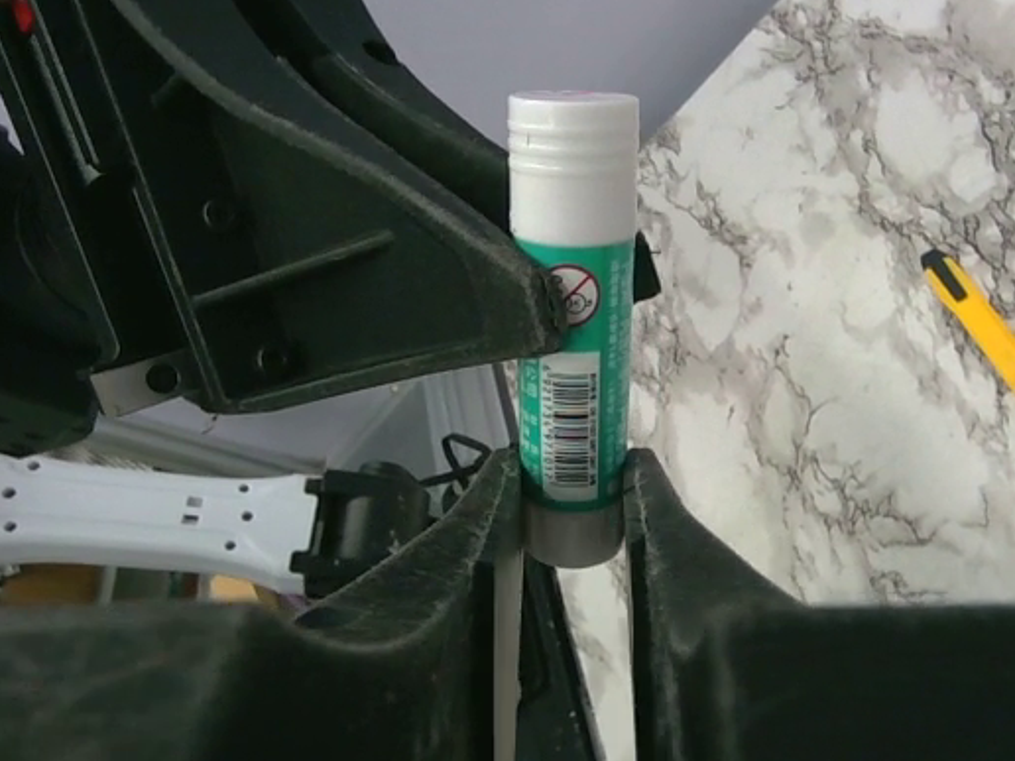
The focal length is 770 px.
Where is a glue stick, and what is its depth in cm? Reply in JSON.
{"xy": [573, 140], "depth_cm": 11.2}
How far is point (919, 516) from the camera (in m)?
0.362
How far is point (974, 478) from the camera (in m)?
0.350
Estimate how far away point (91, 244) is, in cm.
15.0
